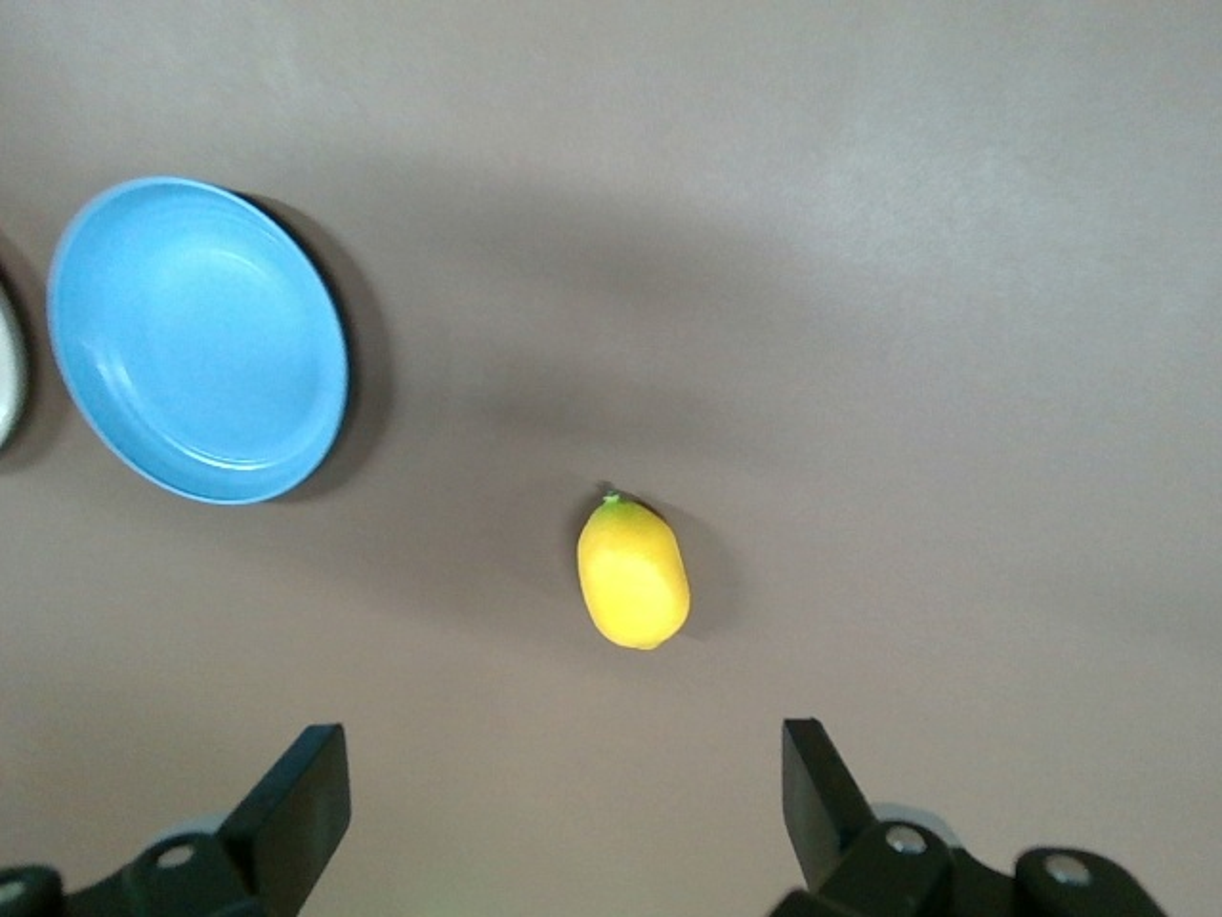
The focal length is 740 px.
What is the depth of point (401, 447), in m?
0.467
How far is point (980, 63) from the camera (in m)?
0.347
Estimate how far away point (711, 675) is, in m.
0.477
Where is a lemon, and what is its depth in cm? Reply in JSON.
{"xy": [631, 562], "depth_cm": 40.3}
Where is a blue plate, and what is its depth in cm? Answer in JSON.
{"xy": [197, 335], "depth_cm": 45.9}
